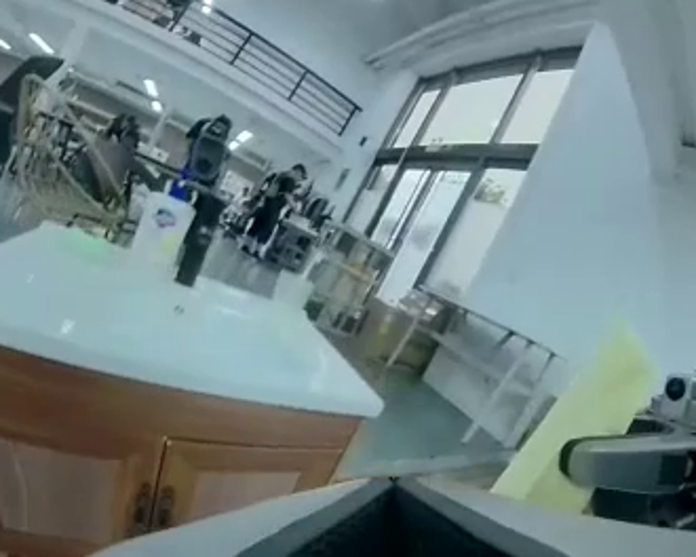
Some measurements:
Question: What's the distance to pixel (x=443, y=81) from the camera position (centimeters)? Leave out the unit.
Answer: 509.7

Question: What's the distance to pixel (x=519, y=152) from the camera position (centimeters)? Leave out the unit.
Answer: 325.6

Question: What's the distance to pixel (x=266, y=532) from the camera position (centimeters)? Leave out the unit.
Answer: 6.2

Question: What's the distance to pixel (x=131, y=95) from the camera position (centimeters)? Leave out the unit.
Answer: 446.6

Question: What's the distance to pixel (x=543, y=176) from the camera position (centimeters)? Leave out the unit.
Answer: 263.4

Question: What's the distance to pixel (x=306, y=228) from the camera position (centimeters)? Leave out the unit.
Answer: 469.7

